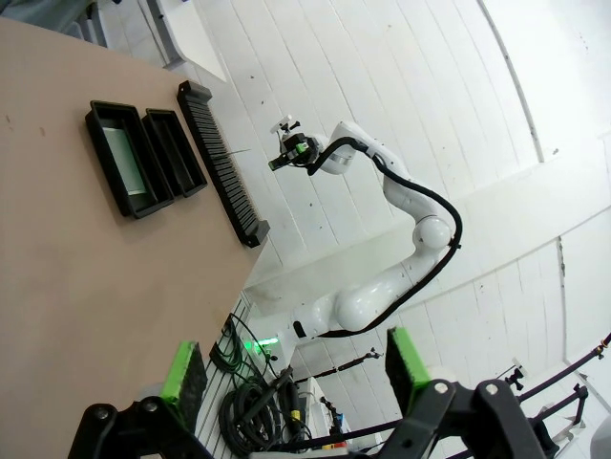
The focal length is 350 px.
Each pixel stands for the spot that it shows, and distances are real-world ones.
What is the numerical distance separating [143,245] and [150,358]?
0.172 metres

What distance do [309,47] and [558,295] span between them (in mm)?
2512

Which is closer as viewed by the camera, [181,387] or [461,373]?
[181,387]

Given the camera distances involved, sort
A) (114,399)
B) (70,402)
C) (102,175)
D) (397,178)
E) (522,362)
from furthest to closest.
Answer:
(522,362)
(397,178)
(102,175)
(114,399)
(70,402)

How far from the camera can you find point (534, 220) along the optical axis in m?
1.956

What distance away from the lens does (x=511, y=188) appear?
75.97 inches

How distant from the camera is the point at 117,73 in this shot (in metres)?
0.545

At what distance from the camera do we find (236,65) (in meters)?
1.948

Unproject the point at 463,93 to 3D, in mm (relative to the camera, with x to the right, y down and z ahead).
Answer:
(985, -870, 1860)

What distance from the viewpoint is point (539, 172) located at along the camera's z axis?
1881 millimetres

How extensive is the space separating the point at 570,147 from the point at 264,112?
2087 millimetres

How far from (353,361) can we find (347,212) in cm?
98.4

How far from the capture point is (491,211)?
1.979 metres

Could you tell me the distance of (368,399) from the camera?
2491mm

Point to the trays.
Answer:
(118,158)

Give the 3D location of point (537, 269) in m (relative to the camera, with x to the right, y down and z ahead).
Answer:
(1.675, 0.252, 2.075)

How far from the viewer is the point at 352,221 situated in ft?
6.922

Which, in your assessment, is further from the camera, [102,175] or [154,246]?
[154,246]
